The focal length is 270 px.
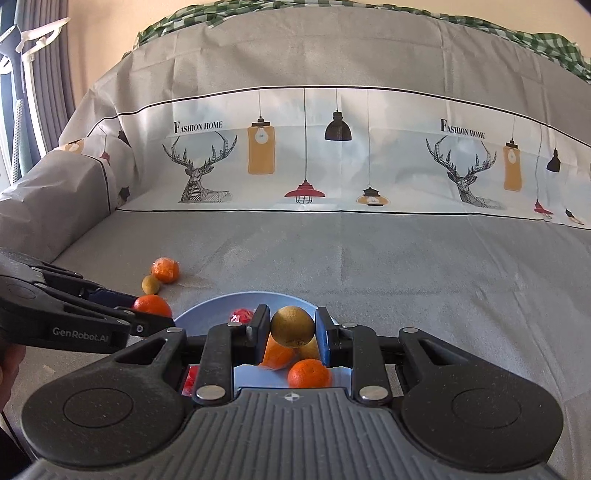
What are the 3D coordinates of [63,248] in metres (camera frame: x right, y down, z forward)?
(-0.445, 0.001, 0.398)

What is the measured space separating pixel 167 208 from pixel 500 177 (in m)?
0.784

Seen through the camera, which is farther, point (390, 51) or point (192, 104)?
point (192, 104)

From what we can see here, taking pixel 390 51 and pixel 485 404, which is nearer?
pixel 485 404

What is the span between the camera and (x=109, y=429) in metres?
0.037

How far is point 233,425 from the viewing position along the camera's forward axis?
4.7 cm

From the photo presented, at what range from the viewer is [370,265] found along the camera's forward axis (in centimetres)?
37.5

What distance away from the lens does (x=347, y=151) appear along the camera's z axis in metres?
0.558

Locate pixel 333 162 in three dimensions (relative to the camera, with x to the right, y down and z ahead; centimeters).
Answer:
(8.6, -18.3, 57.0)

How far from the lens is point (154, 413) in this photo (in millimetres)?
46

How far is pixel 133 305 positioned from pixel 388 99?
587 mm

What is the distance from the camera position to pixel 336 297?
1.093 ft

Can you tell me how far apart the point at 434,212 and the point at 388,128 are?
20.9cm

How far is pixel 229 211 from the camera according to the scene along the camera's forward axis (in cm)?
53.0

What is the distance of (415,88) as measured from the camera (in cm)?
48.9

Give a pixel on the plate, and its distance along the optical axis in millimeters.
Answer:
(207,310), 292 millimeters

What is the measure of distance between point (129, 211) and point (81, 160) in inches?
6.73

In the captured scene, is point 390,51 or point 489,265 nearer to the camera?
point 489,265

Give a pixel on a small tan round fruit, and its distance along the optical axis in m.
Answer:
[292, 327], 0.132 m
